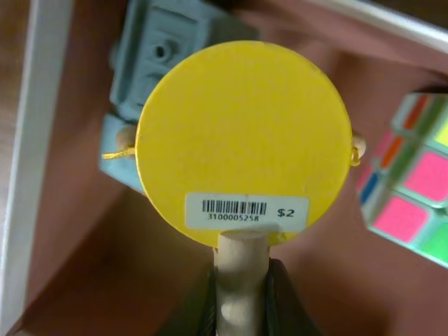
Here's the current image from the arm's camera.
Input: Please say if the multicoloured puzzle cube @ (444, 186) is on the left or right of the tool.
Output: The multicoloured puzzle cube @ (444, 186) is positioned to the gripper's right.
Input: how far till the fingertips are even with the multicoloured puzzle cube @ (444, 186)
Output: Looking down the gripper's axis, the fingertips are behind the multicoloured puzzle cube @ (444, 186) by 0.9 inches.
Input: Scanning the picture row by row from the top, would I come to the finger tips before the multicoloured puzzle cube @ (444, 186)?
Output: No.
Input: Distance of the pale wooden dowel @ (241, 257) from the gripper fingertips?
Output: The gap from the gripper tips to the pale wooden dowel @ (241, 257) is around 1.0 inches.
